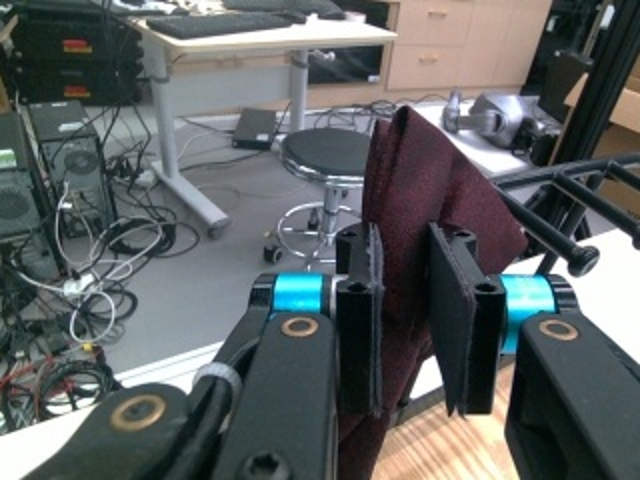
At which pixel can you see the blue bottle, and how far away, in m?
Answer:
I can't see the blue bottle here.
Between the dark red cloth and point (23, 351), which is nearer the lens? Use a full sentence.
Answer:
Between point (23, 351) and the dark red cloth, the one more in the foreground is the dark red cloth.
